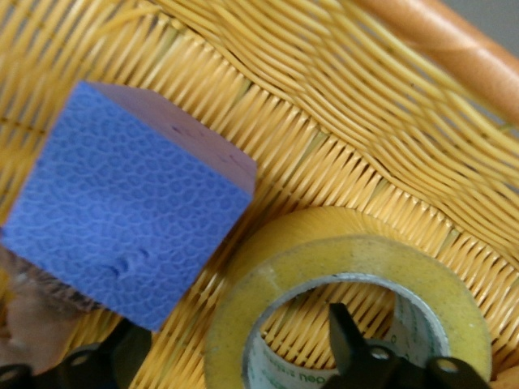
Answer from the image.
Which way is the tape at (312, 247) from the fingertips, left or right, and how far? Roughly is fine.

0.03 m right

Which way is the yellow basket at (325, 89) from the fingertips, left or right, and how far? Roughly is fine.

0.04 m right

